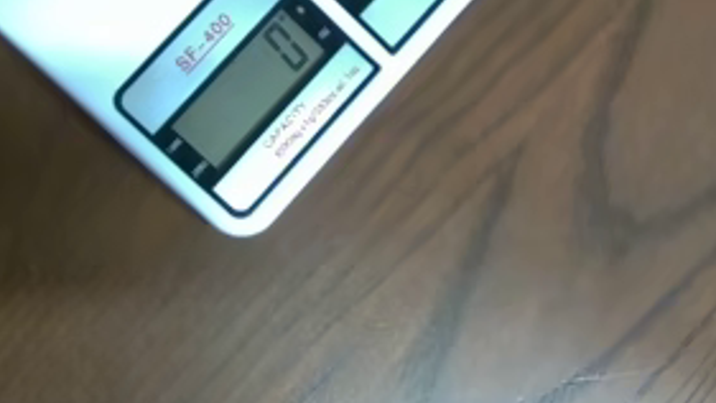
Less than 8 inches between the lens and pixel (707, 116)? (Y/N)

N

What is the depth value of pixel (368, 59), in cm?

27.0 centimeters

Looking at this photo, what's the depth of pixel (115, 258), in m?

0.263 meters

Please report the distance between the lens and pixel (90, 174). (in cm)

26.5 centimeters

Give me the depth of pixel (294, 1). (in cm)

26.4 centimeters

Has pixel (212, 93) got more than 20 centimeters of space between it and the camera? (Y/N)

Y

